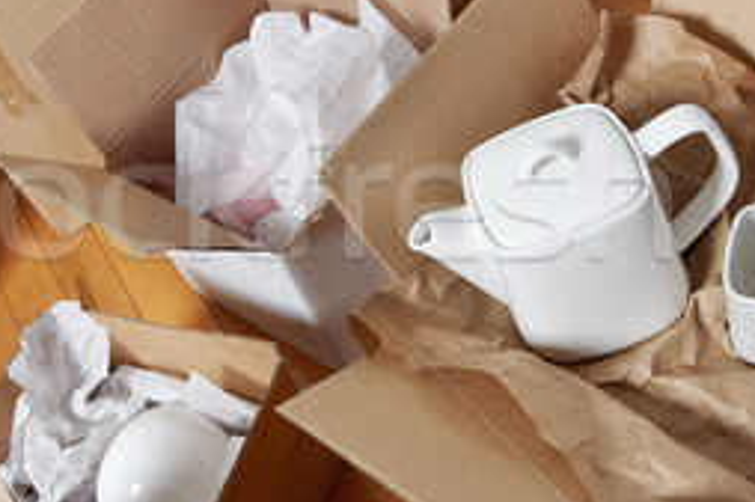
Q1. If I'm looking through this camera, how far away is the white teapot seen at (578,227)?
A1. 740 mm

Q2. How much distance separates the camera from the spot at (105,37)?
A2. 1098 mm

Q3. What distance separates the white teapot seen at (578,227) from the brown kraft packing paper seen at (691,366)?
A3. 144 mm

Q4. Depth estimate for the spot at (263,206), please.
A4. 1144 mm

